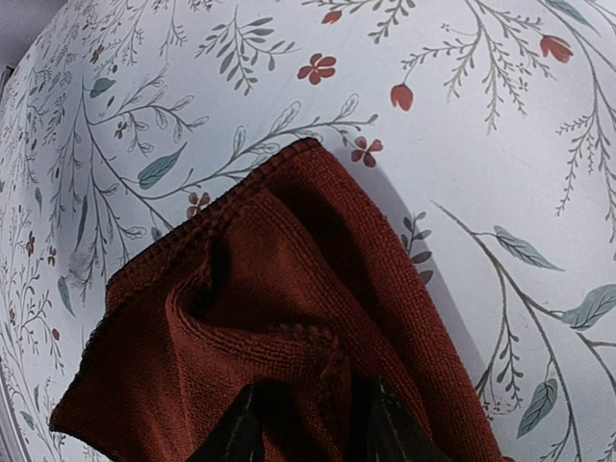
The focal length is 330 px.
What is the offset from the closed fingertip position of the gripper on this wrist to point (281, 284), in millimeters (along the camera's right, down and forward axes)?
(-10, -35, 5)

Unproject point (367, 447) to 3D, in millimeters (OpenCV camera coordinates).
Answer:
(17, 65, 82)

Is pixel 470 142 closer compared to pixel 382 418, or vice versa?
pixel 382 418

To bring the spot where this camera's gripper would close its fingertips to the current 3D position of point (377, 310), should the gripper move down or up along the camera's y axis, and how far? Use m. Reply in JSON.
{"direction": "up", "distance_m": 0.028}

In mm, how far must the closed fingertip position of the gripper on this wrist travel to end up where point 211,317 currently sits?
43

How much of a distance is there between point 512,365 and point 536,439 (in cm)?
3.2

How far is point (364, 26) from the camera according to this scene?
125mm

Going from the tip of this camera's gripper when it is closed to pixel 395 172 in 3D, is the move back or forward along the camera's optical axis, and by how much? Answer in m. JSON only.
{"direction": "forward", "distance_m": 0.019}

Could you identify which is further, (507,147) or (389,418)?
(507,147)

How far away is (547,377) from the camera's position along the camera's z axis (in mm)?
83

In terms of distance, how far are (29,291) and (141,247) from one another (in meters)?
0.149

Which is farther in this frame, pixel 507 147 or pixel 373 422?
pixel 507 147

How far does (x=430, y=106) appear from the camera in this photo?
11.1cm

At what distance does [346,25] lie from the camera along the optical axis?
12.9 cm

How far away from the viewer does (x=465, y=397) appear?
8.4 centimetres

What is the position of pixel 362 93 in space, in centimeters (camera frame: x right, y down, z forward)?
(2.1, -5.3, 12.1)

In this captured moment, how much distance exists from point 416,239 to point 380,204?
0.017 metres

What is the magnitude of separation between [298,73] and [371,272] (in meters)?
0.091

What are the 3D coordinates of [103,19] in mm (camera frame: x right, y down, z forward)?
(-189, -192, 217)

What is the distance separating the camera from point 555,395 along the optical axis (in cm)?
8.1

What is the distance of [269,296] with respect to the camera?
0.329 feet

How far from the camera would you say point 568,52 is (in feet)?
0.306

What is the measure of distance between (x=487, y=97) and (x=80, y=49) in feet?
1.066

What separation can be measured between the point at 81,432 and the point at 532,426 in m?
0.175

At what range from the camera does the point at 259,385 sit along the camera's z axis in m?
0.087
